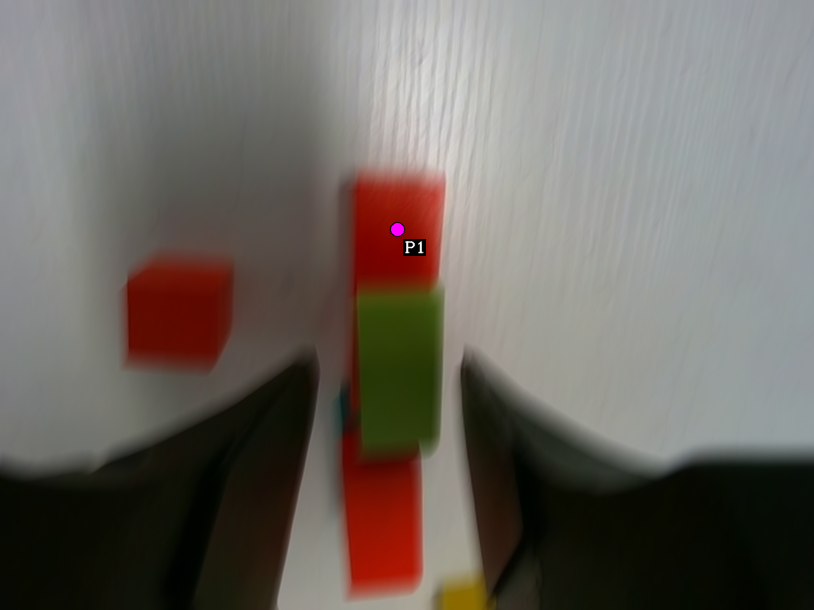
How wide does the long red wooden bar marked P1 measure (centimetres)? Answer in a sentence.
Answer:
A grasp on the long red wooden bar marked P1 requires a jaw opening of about 2.5 cm.
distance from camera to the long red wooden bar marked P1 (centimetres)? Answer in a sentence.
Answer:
The picture puts the long red wooden bar marked P1 at a depth of 14.2 cm.
